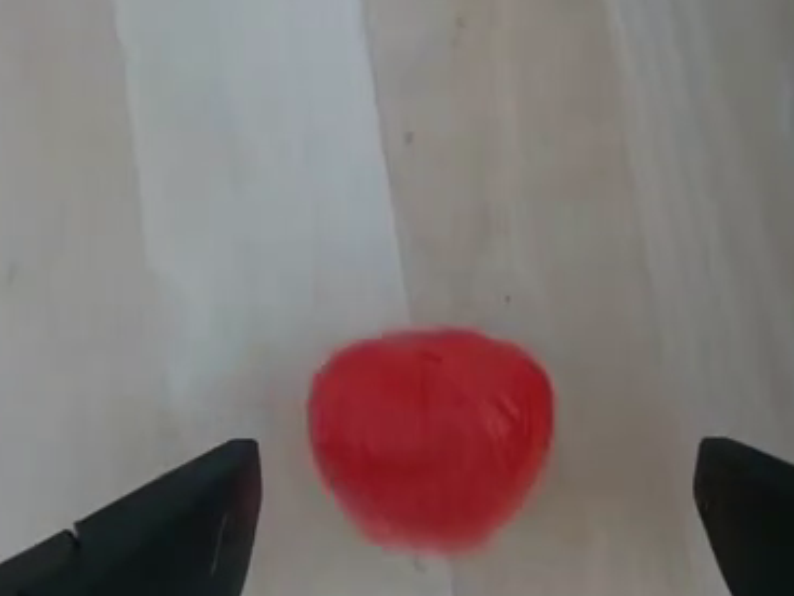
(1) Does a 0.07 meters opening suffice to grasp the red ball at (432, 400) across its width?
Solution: yes
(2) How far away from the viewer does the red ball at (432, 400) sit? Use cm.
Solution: approximately 10.3 centimeters
